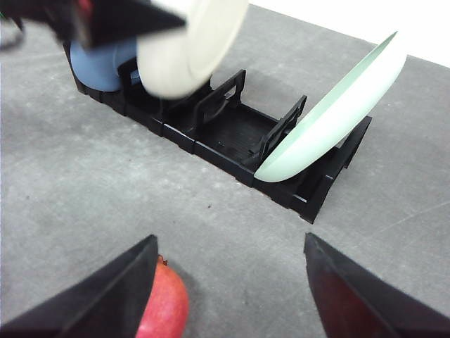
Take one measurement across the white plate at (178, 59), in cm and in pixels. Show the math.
Actual span ≈ 9.0 cm
Edge pixels: (137, 49), (228, 49)
Apparent span = 228 - 137 = 91 px
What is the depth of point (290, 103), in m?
0.51
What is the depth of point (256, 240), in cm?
34.2
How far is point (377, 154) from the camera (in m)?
0.44
